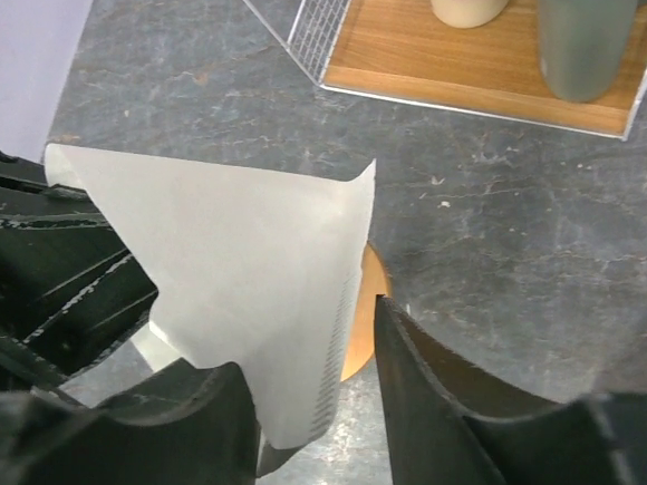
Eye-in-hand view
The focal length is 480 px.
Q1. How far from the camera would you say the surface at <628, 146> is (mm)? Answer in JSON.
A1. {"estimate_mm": 396}

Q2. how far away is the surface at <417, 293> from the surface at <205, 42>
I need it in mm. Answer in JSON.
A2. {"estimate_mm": 419}

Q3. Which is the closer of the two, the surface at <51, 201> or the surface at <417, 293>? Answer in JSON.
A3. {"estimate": "surface at <51, 201>"}

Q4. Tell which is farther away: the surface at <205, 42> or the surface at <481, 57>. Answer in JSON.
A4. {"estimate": "surface at <205, 42>"}

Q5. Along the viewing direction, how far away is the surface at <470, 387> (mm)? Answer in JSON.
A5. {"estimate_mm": 79}

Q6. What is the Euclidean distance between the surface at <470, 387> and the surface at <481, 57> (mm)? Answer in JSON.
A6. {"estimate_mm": 438}

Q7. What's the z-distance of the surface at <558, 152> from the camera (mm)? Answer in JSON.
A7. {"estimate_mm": 418}

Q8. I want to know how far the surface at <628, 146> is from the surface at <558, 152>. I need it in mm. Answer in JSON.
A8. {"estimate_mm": 53}

